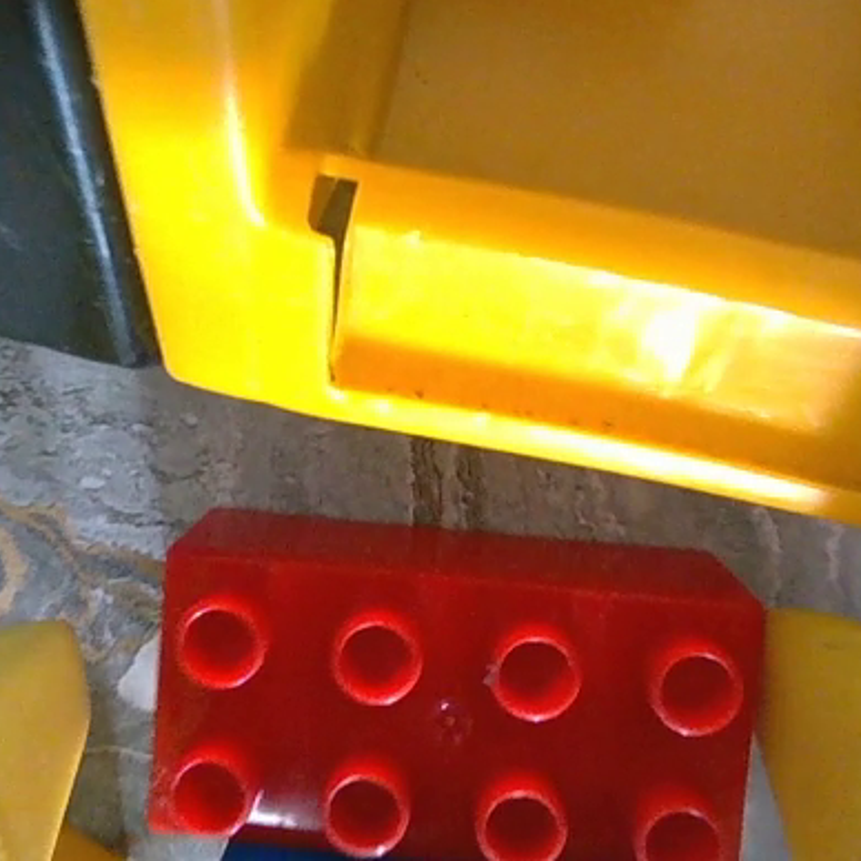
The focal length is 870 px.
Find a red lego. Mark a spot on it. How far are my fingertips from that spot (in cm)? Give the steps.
Where the fingertips would meet: at (418, 657), depth: about 9.3 cm
Red lego: at (453, 682), depth: about 9.0 cm
Forward = object depth - fingertip depth = 9.0 - 9.3 = -0.3 cm
Right of the fingertips: about 0.4 cm
Down from the fingertips: about 0.1 cm
Total distance = sqrt(forward^2 + right^2 + down^2) = sqrt((-0.3)^2 + 0.4^2 + 0.1^2) = 0.5 cm
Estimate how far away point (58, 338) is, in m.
0.076
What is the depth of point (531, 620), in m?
0.090
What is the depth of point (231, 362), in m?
0.072
